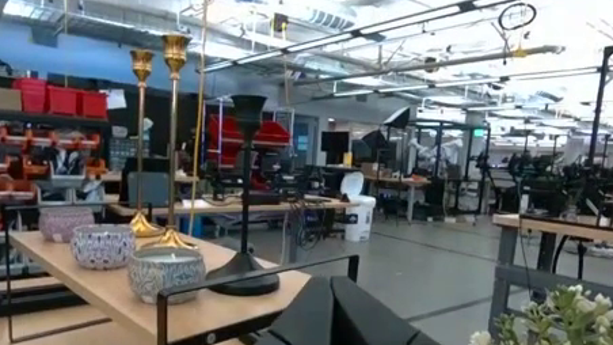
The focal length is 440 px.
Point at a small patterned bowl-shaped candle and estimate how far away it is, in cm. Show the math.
Location: (102, 242)
Opposite edges: (71, 247), (133, 247)
Size in pixels = 133 - 71 = 62 px
Real size: about 5.7 cm
Distance = focal length * real size / size in pixels = 440 * 5.7 / 62 = 40.5 cm
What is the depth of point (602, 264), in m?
2.956
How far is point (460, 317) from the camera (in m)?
3.124
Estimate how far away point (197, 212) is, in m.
2.402
